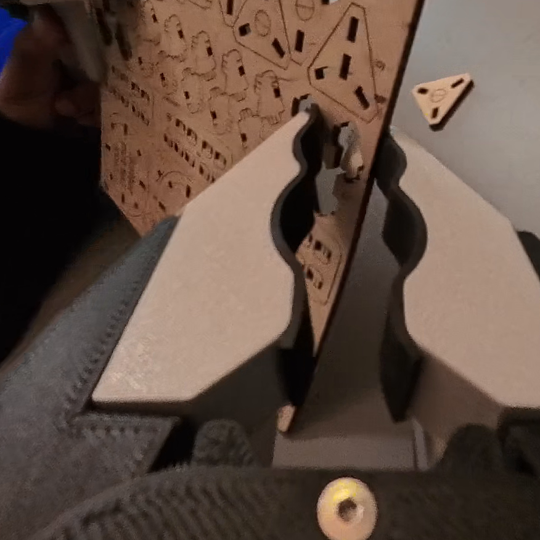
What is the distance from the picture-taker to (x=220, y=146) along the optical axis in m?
0.186

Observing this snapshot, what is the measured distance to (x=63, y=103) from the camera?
0.310m

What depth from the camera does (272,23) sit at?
0.451 feet

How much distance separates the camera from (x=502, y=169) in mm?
174

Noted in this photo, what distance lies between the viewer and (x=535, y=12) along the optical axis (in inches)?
7.40

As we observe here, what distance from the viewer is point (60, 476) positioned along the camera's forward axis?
6.7cm
